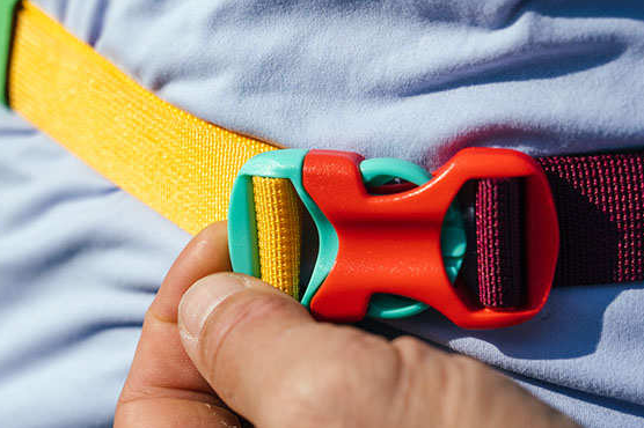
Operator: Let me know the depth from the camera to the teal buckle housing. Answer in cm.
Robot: 30.4 centimetres
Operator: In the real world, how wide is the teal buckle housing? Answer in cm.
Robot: 2.8 centimetres
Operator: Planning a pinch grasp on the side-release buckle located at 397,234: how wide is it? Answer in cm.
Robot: 2.8 centimetres
